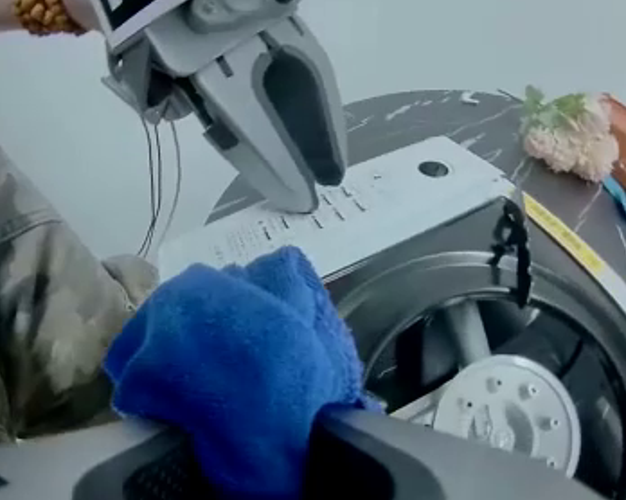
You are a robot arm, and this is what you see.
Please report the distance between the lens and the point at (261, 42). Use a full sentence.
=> Looking through the camera, the point at (261, 42) is about 12.7 centimetres away.
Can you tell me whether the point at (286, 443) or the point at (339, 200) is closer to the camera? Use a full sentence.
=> Of the point at (339, 200) and the point at (286, 443), the one nearer the lens is the point at (286, 443).
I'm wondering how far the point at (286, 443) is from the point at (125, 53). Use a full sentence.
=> distance from the point at (125, 53) to the point at (286, 443) is roughly 17.7 centimetres
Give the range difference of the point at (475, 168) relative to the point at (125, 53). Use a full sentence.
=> Relative to the camera, the point at (475, 168) is deeper than the point at (125, 53) by 9.7 centimetres.
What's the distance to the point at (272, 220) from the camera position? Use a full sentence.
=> In camera coordinates, the point at (272, 220) has a depth of 17.6 centimetres.
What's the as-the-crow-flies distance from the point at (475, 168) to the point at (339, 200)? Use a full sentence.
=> Measured in 3D, the distance from the point at (475, 168) to the point at (339, 200) is 11.2 centimetres.
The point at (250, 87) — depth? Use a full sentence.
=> Relative to the camera, the point at (250, 87) sits at a depth of 12.4 centimetres.
